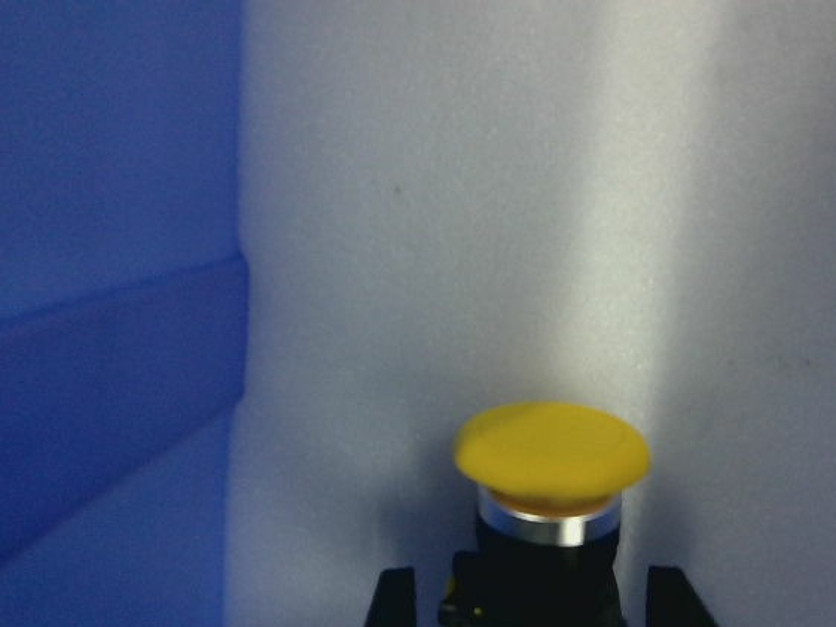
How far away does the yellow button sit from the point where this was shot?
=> The depth is 13.9 centimetres.
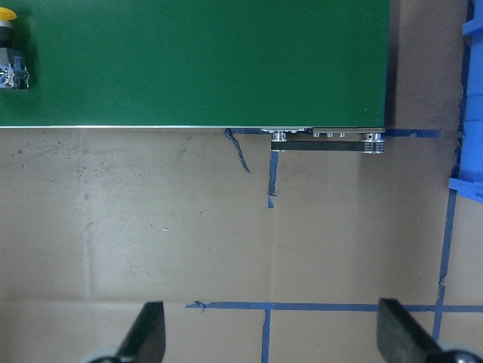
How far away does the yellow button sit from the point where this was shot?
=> The depth is 35.7 centimetres.
